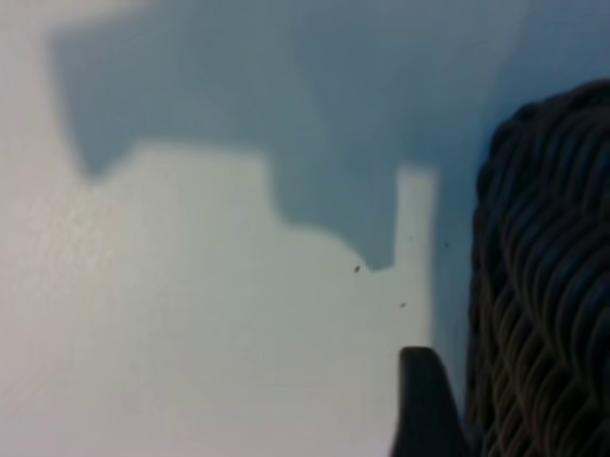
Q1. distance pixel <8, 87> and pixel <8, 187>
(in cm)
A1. 2.4 centimeters

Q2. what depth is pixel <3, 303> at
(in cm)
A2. 13.0 centimeters

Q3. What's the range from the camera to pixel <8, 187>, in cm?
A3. 12.0 centimeters

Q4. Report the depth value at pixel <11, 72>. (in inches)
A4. 4.3 inches

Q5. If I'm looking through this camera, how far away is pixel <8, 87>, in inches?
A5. 4.4 inches

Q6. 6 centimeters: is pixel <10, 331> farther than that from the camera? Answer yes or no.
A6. yes

